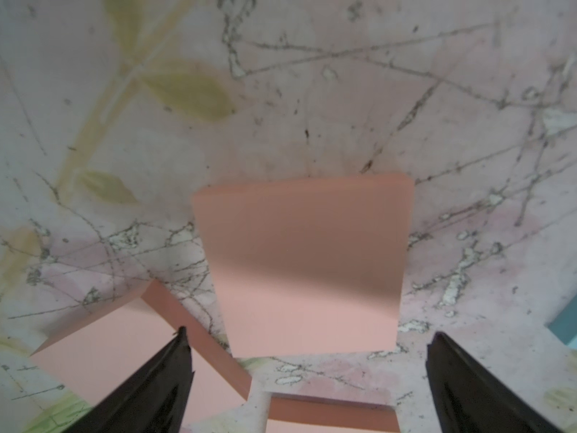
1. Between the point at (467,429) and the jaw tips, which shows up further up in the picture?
The jaw tips are further up in the picture.
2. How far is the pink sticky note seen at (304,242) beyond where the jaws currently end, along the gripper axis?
Roughly 0.015 meters ahead of the tips.
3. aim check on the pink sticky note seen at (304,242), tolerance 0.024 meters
no
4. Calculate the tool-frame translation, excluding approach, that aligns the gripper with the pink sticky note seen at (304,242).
Move 0.002 meters left and 0.036 meters up.
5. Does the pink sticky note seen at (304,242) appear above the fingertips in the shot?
Yes.
